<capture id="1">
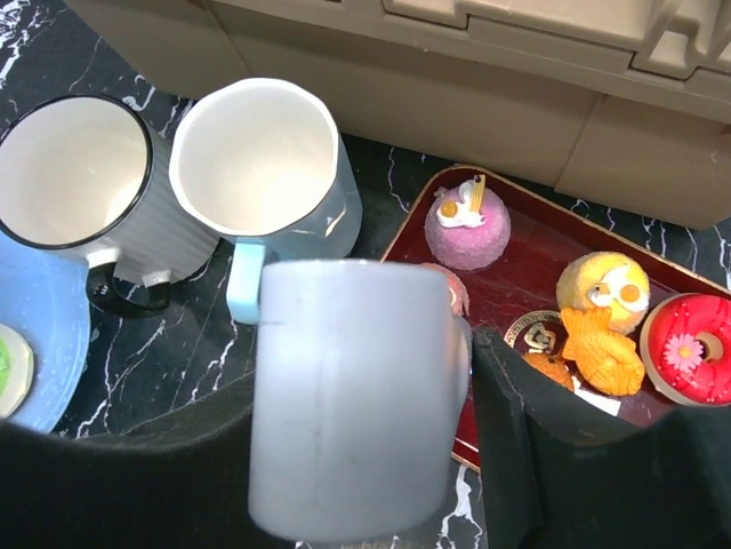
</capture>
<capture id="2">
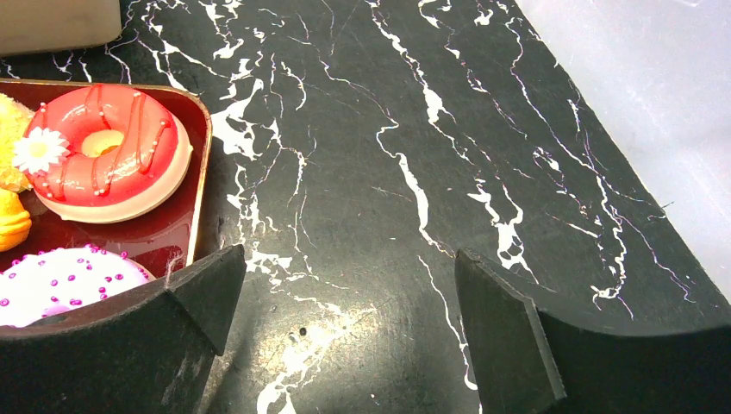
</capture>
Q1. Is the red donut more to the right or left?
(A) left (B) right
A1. A

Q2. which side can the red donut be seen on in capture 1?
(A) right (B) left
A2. A

